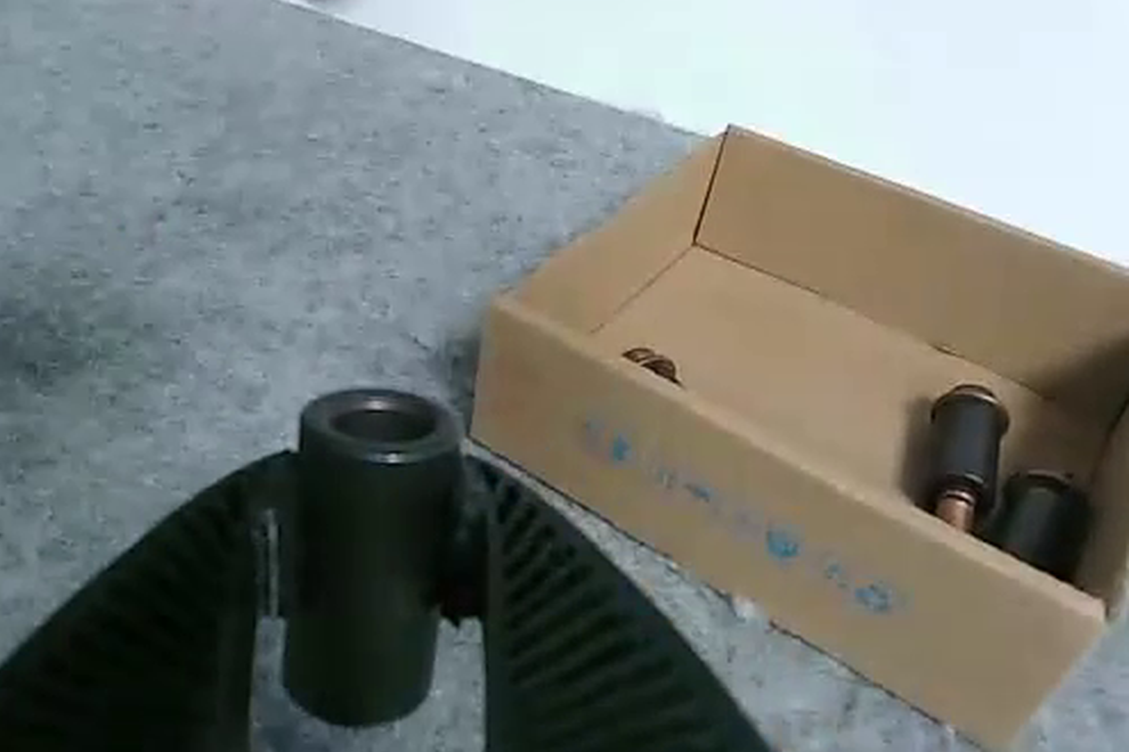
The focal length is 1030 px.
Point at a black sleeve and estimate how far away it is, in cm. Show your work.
Location: (372, 527)
Edge pixels: (372, 388), (372, 725)
Size in pixels = 725 - 388 = 337 px
Real size ≈ 4.1 cm
Depth = focal length · real size / size in pixels = 1030 · 4.1 / 337 = 12.5 cm
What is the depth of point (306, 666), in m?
0.126
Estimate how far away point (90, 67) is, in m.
0.481
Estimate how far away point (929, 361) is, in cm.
34.7
